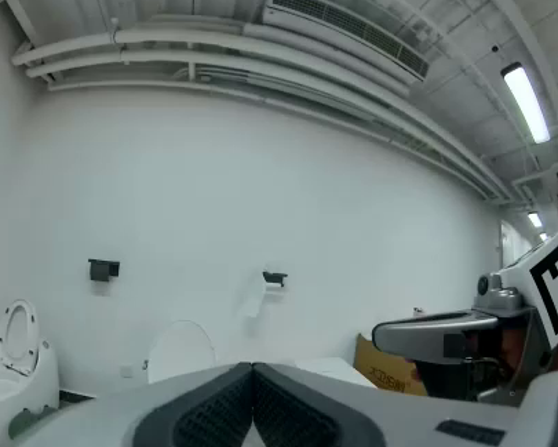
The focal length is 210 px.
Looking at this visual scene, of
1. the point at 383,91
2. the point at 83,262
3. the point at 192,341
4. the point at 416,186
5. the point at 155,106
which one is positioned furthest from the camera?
the point at 416,186

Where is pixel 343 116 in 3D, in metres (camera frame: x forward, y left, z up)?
(1.995, -0.644, 1.060)

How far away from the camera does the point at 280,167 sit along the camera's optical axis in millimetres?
1672

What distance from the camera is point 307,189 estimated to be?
1.715m

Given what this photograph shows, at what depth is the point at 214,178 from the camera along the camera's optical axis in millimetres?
1473

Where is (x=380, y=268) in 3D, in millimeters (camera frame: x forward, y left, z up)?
(1825, -949, -386)

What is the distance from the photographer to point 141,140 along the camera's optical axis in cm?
134.9

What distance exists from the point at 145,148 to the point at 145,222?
0.576 m

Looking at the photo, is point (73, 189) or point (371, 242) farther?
point (371, 242)

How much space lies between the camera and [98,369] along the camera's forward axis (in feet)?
2.916

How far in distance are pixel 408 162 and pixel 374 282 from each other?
1496 millimetres

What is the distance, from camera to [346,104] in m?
1.847

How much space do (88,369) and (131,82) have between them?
7.357ft

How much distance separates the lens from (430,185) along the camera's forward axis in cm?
237.5

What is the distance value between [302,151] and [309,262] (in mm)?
937

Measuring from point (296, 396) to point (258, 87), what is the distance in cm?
213.8

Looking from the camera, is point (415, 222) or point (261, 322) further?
point (415, 222)

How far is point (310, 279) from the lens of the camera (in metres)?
1.560

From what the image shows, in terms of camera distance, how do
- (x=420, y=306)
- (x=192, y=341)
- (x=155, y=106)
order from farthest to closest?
(x=420, y=306)
(x=155, y=106)
(x=192, y=341)

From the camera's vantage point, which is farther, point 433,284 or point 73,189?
point 433,284

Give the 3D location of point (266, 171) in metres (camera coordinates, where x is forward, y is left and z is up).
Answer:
(1.624, 0.092, 0.403)

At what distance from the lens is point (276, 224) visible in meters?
1.557

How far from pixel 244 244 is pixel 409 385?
146.2cm
